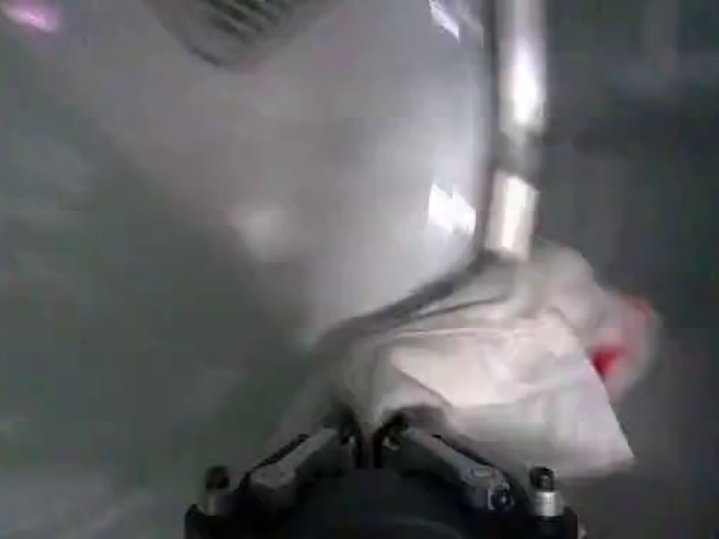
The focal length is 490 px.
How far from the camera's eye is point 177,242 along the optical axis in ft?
0.711

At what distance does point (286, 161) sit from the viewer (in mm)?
228

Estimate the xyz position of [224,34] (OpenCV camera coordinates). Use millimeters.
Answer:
(-60, -105, 213)

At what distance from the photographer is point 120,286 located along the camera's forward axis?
0.692ft

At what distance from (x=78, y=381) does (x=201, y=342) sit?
2.20 inches

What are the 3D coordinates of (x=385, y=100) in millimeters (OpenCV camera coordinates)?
(12, -81, 234)

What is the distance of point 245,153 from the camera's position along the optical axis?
22.2 cm

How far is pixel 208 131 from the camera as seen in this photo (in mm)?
216

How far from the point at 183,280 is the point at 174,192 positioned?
4.0 cm

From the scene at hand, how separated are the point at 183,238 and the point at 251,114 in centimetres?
6.4

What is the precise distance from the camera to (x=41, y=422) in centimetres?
20.6

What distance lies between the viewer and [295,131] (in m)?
0.228

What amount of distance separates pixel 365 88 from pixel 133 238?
12.8 cm

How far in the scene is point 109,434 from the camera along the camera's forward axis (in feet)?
0.704
